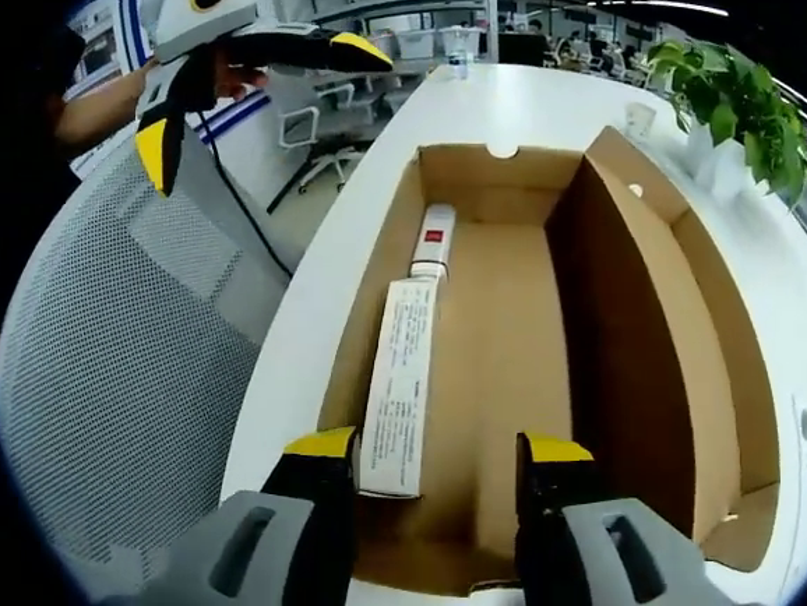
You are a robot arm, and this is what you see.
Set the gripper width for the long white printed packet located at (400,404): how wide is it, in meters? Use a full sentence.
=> A grasp on the long white printed packet located at (400,404) requires a jaw opening of about 0.028 m.
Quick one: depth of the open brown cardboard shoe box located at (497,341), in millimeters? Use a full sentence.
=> The open brown cardboard shoe box located at (497,341) lies at roughly 213 mm from the camera.
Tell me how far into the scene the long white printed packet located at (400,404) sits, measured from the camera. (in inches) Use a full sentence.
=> The distance from the camera to the long white printed packet located at (400,404) is 5.0 in.
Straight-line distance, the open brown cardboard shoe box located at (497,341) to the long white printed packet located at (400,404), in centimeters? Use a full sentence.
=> The estimated distance from the long white printed packet located at (400,404) to the open brown cardboard shoe box located at (497,341) is 10.6 cm.
